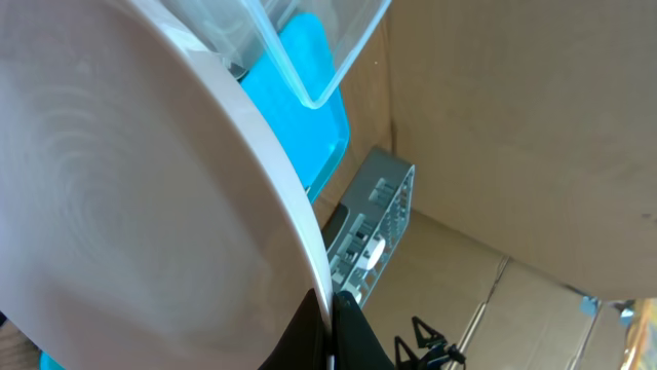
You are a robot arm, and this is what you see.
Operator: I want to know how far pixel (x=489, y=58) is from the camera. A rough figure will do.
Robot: Close to 50 centimetres.
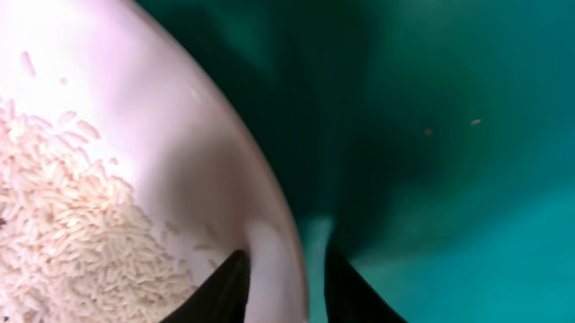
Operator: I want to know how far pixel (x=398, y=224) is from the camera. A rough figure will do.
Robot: Close to 9 centimetres.
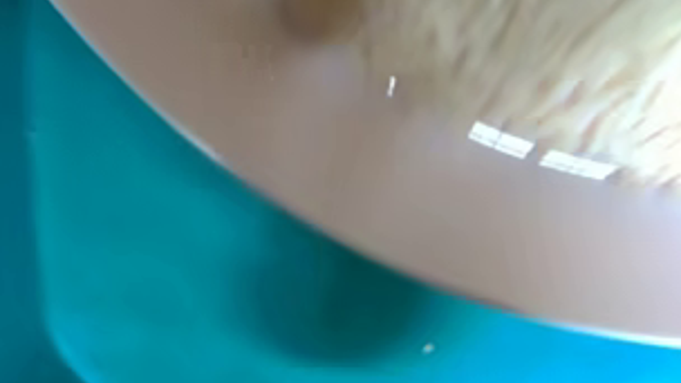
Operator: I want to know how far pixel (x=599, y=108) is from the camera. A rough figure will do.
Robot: Close to 10 centimetres.
